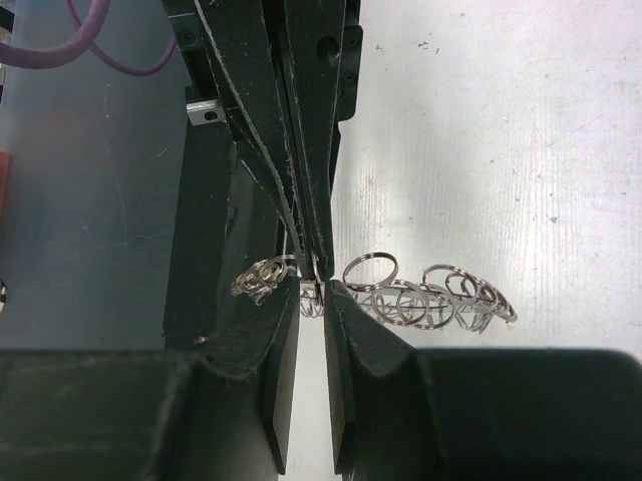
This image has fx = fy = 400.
I want to know how far the surface at (267, 322) is from the surface at (347, 257). Measure in m. Tell me briefly. roughly 0.279 meters
I want to know how far the surface at (269, 356) is from the surface at (275, 223). Measure in m. Tell me briefly. roughly 0.334 meters
I want to know how far the surface at (474, 134) is from the surface at (174, 157). Measure in m. Tell me briefly. roughly 0.331 meters
